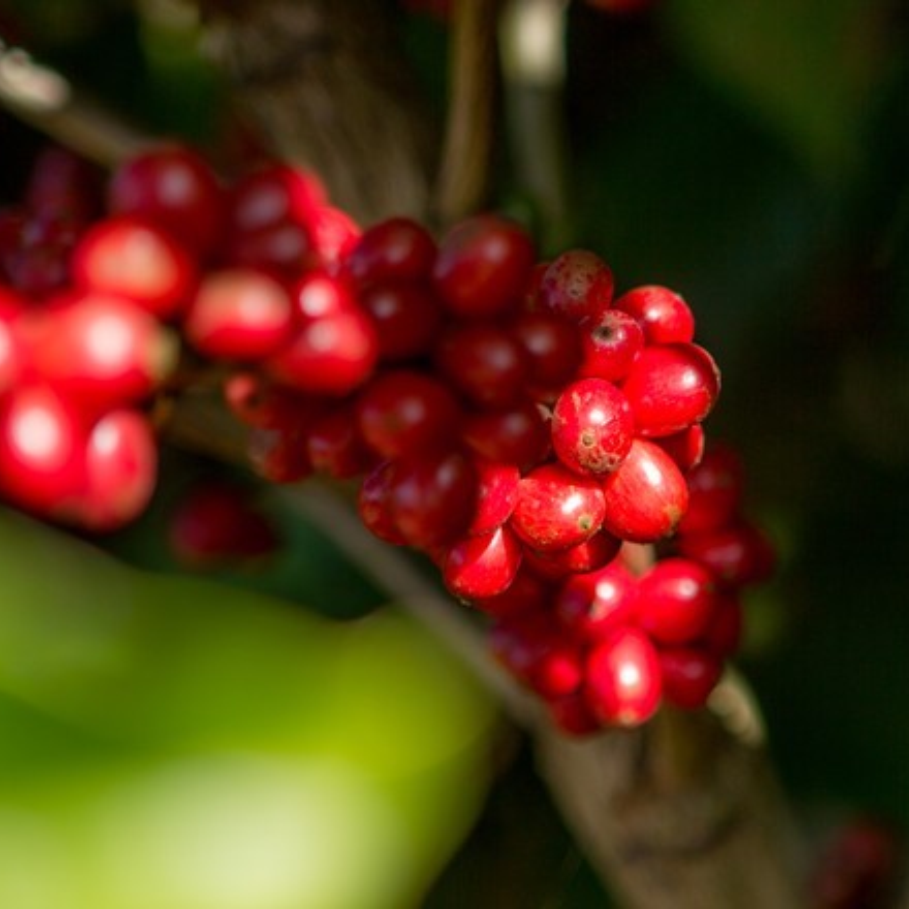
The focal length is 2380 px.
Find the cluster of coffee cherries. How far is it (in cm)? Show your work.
Pixel: (525, 455)
Edges: (319, 269), (732, 649)
Span in pixels = √((732 - 319)² + (649 - 269)²) = 561 px
Physical span ≈ 7.2 cm
Distance from the camera = focal length × physical span / span in pixels = 2380 × 7.2 / 561 = 30.5 cm
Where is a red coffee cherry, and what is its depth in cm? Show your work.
Pixel: (482, 267)
Edges: (449, 310), (515, 224)
Span in pixels = √((515 - 449)² + (310 - 224)²) = 108 px
Physical span ≈ 1.4 cm
Distance from the camera = focal length × physical span / span in pixels = 2380 × 1.4 / 108 = 30.9 cm
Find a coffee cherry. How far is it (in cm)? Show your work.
Pixel: (238, 315)
Edges: (182, 323), (292, 308)
Span in pixels = √((292 - 182)² + (323 - 308)²) = 111 px
Physical span ≈ 1.4 cm
Distance from the camera = focal length × physical span / span in pixels = 2380 × 1.4 / 111 = 30.0 cm
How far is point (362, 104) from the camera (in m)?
0.405
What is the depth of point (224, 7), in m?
0.403
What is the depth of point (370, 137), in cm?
40.5
